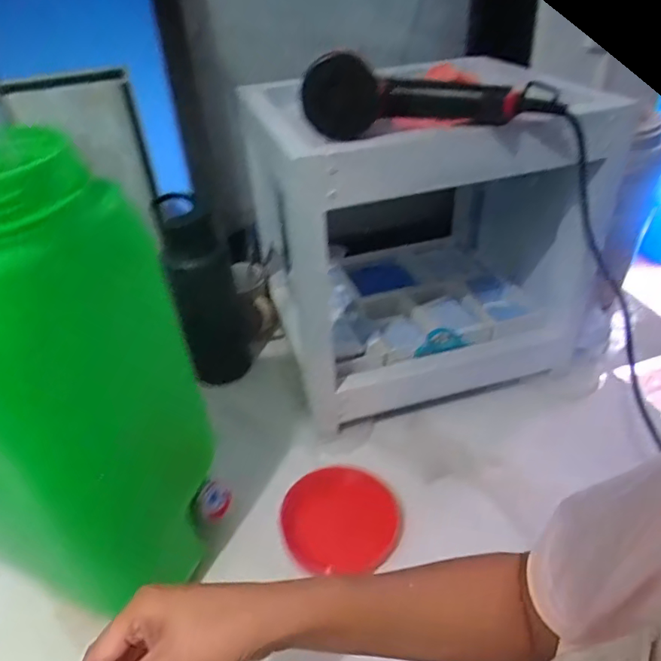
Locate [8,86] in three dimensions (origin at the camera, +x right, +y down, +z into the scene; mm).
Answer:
(-382, -289, 627)

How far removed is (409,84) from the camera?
1.563 feet

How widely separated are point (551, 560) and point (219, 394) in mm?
466

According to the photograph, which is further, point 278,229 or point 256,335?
point 256,335

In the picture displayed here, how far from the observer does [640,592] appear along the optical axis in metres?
0.247

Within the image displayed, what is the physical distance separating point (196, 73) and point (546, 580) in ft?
2.188

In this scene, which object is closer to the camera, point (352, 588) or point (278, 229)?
point (352, 588)

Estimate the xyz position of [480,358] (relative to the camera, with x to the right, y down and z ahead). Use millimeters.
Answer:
(185, 35, 650)

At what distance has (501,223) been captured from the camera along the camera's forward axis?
819 mm

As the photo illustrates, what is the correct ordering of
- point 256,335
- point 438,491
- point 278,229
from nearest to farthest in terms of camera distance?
point 438,491, point 278,229, point 256,335

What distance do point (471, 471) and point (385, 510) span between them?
4.63 inches

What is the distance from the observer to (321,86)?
45.9 centimetres

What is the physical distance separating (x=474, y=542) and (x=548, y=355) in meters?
0.262

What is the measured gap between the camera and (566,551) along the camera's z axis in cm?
32.4

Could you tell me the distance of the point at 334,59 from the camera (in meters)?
0.411

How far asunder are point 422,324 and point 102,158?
0.473 m

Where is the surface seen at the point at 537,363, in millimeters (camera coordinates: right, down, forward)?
(267, 42, 683)

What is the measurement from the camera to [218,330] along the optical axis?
757 mm

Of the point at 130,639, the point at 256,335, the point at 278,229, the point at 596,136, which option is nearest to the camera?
the point at 130,639

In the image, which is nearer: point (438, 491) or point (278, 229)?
point (438, 491)

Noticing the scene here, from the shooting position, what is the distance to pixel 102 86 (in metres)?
0.647

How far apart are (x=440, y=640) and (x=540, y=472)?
311 millimetres

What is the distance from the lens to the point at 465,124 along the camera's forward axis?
48.6 centimetres
